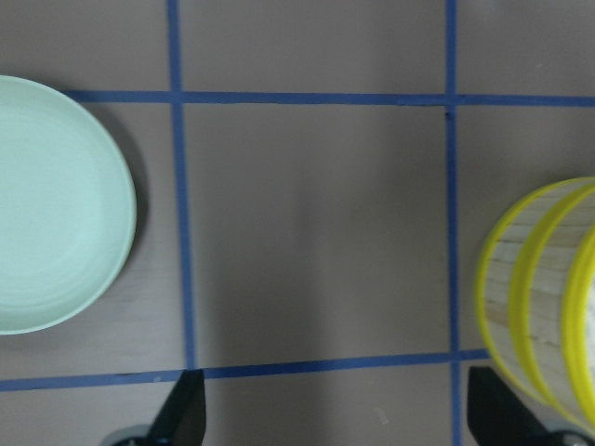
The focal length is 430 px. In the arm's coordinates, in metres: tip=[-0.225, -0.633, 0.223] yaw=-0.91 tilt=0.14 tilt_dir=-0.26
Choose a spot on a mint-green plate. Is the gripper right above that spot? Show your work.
Mint-green plate: pixel (67, 190)
Going straight down, the gripper lands at: (285, 283)
Error right in the picture ≈ -0.182 m
Error up in the picture ≈ 0.083 m
Picture right, in the arm's axes = (cos(yaw), sin(yaw)) = (cos(-0.91), sin(-0.91)) = (0.614, -0.790)
Picture up, in the arm's axes = (-sin(yaw), cos(yaw)) = (0.790, 0.614)
Move = error right × picture right + error up × picture up = -0.182 × (0.614, -0.790) + 0.083 × (0.790, 0.614) = (-0.046, 0.195) m
Goal = tip + move = (-0.225, -0.633) + (-0.046, 0.195) = (-0.271, -0.438) m
Distance to move = √((-0.046)² + 0.195²) = 0.200 m
Lined up (within 0.02 m)? 0.200 ≥ 0.02, so no
